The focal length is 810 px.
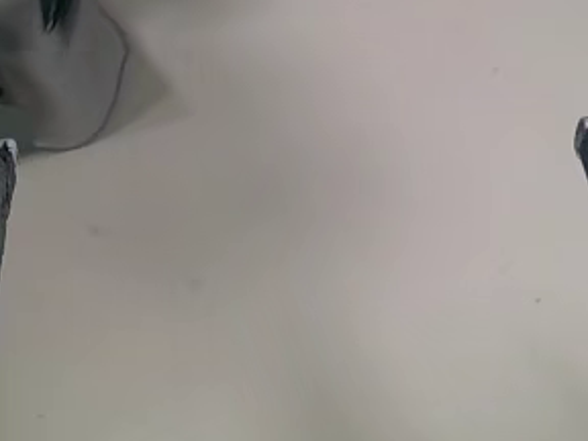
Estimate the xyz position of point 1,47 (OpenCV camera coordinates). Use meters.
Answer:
(-0.140, -0.082, 0.370)

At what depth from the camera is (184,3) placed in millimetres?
417

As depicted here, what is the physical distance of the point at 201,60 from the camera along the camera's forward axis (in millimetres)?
384

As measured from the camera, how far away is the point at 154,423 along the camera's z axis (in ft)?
0.819

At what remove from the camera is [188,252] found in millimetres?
300

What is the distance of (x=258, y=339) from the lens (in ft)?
0.903

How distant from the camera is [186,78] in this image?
0.372m

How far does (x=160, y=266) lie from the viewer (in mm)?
294

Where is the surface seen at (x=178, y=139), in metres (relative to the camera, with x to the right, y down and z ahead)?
(-0.049, -0.035, 0.342)

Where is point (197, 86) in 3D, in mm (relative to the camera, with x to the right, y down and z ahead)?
(-45, -62, 368)

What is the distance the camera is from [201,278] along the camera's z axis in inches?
11.48

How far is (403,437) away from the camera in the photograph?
0.257 meters
